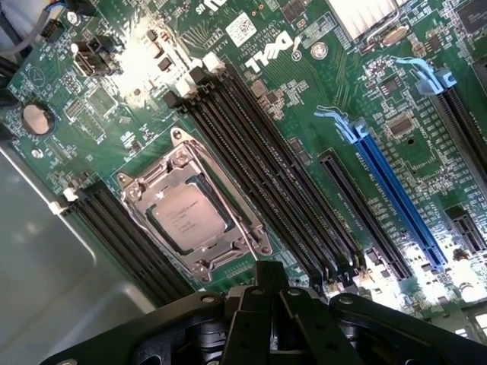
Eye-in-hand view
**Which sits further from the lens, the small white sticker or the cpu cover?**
cpu cover

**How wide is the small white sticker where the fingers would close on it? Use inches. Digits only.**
0.5

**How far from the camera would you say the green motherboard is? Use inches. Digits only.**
5.8

